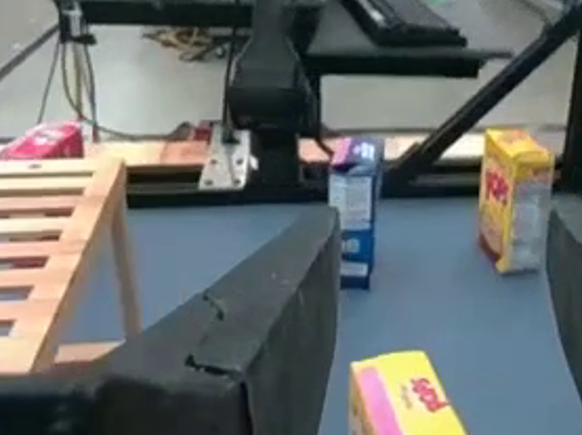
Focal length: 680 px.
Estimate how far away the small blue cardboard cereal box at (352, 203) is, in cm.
61.7
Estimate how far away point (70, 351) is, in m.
0.521
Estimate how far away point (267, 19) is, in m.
0.724
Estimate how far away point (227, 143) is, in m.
0.856
